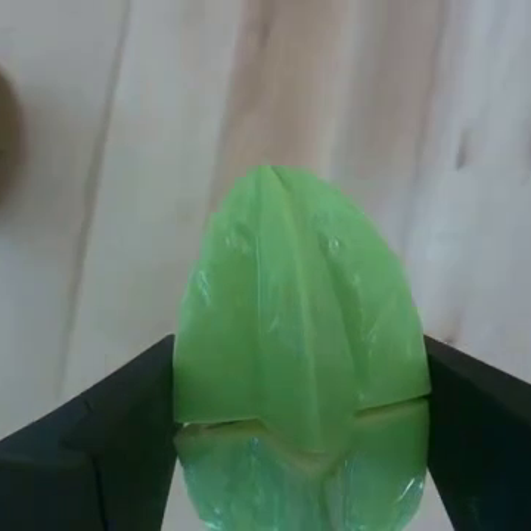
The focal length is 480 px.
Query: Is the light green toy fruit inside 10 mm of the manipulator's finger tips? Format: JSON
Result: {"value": false}
